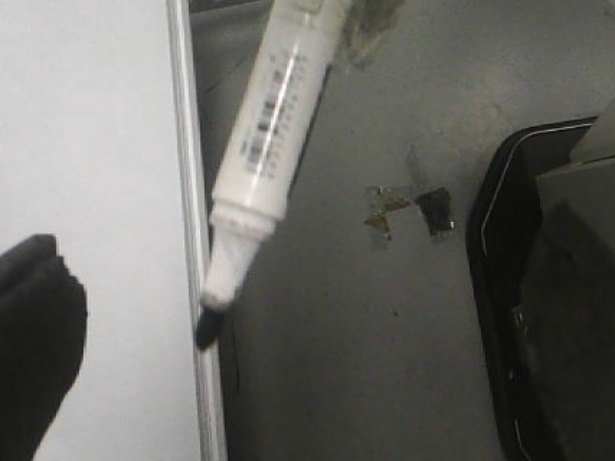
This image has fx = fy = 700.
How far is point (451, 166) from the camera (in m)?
1.101
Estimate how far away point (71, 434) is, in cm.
34.8
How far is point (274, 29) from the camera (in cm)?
13.7
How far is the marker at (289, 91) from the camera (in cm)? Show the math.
Real size ≈ 1.4 cm
Endpoints: (250, 78), (318, 102)
Size in pixels = √((318 - 250)² + (102 - 78)²) = 72 px
Depth = focal length · real size / size in pixels = 700 · 1.4 / 72 = 13.6 cm
